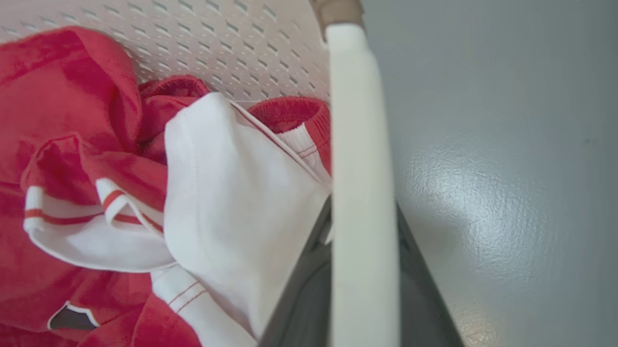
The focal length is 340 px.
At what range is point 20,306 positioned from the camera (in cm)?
20.1

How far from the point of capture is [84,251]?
159 mm

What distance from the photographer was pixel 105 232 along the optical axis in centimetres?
16.2

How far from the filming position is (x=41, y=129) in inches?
6.81

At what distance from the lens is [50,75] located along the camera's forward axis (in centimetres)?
17.4

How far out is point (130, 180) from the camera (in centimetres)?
16.4

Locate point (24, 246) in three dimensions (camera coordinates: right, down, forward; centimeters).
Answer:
(-15.0, 3.8, 19.1)

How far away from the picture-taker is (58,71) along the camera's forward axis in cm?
17.5

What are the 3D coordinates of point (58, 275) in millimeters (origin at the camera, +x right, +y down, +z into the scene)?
(-138, 57, 200)

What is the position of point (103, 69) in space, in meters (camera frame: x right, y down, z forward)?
(-0.100, -0.051, 0.175)

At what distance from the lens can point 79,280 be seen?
20.5 centimetres

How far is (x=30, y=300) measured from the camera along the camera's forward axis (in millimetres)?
202
